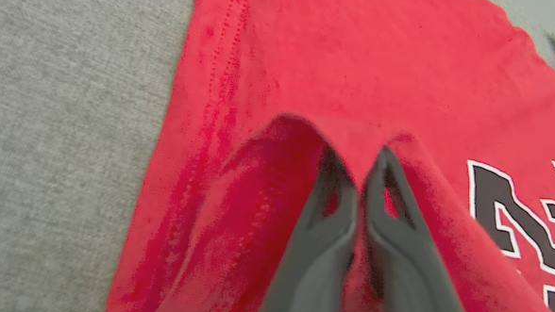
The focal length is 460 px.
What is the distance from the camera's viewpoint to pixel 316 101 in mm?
171

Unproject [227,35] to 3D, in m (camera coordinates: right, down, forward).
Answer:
(-0.017, -0.043, 0.165)

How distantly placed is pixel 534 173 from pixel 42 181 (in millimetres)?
231

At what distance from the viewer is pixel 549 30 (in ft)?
1.16

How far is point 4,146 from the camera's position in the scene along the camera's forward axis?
12.4 cm

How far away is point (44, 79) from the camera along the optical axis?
0.436 ft

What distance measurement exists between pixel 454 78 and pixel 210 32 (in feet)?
0.43

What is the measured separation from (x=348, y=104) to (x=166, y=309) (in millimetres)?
100

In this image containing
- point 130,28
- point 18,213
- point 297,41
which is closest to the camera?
point 18,213

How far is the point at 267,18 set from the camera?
171mm

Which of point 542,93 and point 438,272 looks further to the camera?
point 542,93

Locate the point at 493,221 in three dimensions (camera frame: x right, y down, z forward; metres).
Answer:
(0.101, 0.031, 0.205)

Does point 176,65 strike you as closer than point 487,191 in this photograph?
Yes

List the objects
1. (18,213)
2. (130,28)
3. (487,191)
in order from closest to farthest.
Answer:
(18,213), (130,28), (487,191)

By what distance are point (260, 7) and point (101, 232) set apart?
95 mm

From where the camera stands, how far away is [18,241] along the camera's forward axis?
0.12m

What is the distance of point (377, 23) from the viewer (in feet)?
0.67

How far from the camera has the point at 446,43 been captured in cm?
23.2

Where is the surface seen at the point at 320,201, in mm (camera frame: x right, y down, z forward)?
(8, 8, 88)

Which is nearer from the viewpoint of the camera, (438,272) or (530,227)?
(438,272)

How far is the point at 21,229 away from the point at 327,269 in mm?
84

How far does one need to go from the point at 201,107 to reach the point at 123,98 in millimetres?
23

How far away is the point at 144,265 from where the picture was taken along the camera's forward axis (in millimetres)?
129
